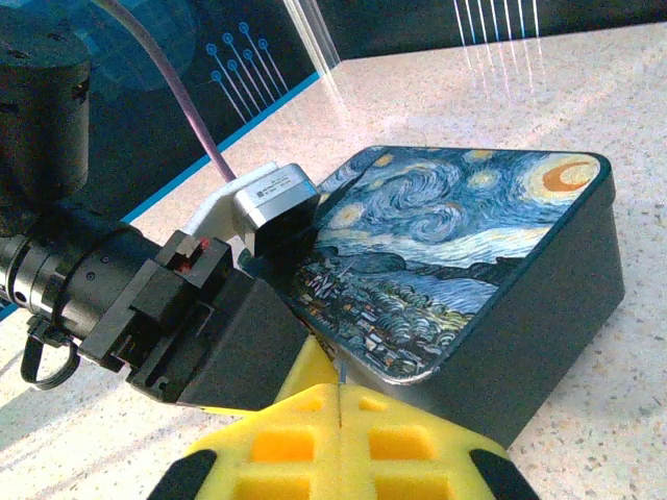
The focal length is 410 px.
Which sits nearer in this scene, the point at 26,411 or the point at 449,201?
the point at 449,201

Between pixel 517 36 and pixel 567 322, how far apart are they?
19.24 inches

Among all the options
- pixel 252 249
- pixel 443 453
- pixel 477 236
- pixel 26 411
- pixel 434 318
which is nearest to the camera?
pixel 443 453

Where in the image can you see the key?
(341,369)

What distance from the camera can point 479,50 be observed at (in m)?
0.533

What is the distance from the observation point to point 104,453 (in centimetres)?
29.5

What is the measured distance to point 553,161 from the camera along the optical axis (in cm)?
17.6

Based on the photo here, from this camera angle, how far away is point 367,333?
15.6 cm

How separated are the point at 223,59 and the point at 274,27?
12.0 centimetres

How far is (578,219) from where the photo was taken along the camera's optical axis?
0.501 ft

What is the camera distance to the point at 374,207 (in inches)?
8.86

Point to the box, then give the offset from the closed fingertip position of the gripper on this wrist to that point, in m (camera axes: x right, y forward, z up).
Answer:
(469, 240), offset (0.054, 0.074, 0.040)

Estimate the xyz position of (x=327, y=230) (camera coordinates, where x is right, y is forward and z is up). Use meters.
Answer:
(-0.004, 0.232, 0.013)

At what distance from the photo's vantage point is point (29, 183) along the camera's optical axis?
0.159 metres

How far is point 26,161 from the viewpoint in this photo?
0.500 ft

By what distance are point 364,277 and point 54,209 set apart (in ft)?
0.476

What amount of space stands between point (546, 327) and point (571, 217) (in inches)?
1.77

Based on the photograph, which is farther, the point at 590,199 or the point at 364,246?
the point at 364,246

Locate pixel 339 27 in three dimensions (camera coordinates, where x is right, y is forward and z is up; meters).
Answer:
(0.008, 0.755, 0.422)
